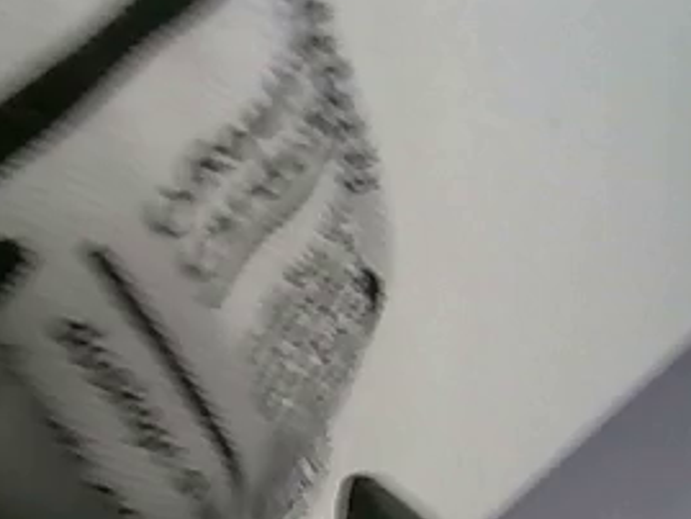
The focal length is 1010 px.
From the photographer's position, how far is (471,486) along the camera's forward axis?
0.250m

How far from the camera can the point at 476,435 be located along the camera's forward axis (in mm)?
241

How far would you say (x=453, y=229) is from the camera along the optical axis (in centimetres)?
19.9

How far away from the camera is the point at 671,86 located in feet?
0.754

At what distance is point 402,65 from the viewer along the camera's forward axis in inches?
6.68

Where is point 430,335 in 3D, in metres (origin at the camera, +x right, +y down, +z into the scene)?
(0.017, 0.016, 0.209)

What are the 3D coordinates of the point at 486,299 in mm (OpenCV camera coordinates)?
(29, 9, 217)

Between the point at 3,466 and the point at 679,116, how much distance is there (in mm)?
166

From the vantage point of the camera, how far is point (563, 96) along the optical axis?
20.4 cm

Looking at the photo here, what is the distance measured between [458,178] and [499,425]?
77 mm

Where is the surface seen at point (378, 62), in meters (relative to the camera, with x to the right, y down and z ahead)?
(0.005, -0.031, 0.166)

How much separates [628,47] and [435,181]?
0.053 metres

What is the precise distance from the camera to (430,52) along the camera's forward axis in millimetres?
173

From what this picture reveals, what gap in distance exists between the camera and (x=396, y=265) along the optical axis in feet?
0.628

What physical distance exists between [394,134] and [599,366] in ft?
0.388

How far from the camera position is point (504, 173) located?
202mm

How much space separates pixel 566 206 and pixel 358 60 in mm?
77
